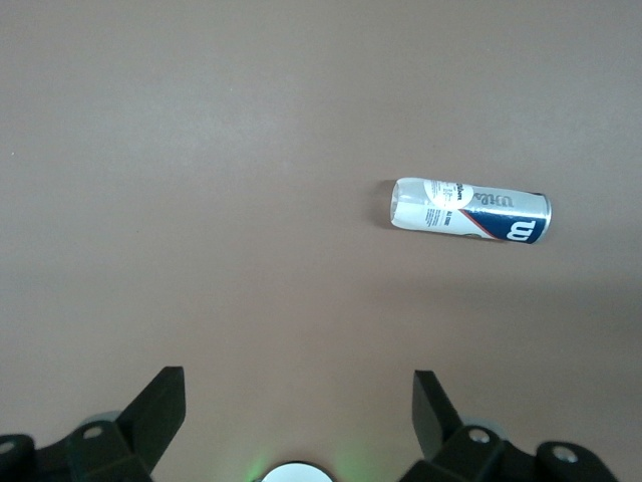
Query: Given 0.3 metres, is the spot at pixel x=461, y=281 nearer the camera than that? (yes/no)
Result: No
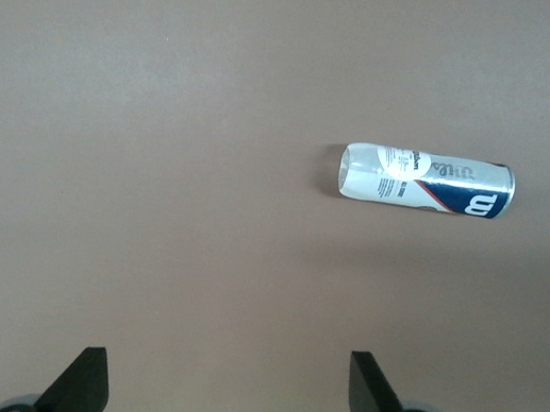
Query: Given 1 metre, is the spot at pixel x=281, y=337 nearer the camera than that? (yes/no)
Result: Yes
